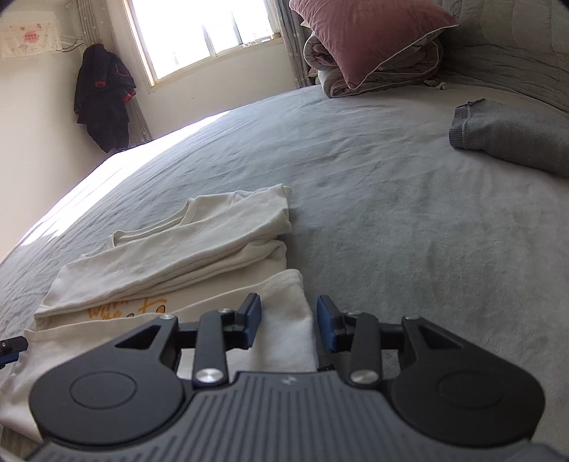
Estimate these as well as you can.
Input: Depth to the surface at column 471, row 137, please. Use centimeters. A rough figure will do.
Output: 27
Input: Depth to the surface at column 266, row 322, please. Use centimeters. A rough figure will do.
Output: 14
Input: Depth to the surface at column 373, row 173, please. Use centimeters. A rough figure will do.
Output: 30
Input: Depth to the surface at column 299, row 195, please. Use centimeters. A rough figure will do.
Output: 31
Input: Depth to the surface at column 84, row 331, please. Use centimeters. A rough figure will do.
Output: 17
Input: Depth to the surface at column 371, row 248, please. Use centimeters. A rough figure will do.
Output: 20
